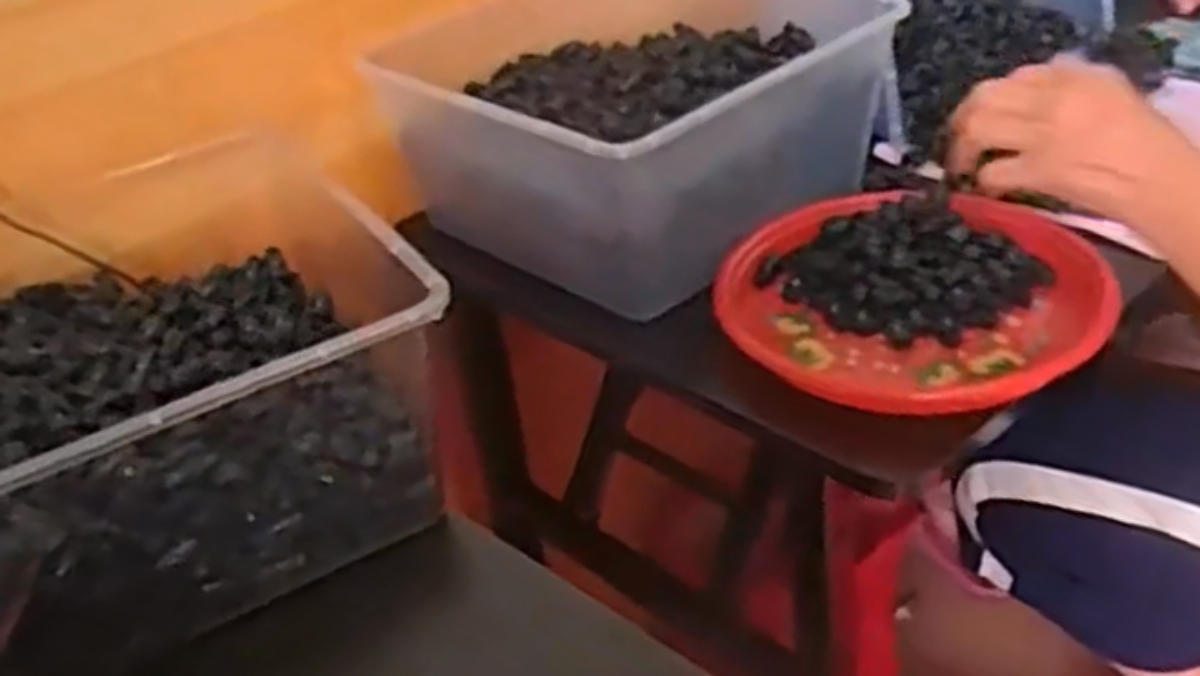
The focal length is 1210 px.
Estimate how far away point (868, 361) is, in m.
0.77
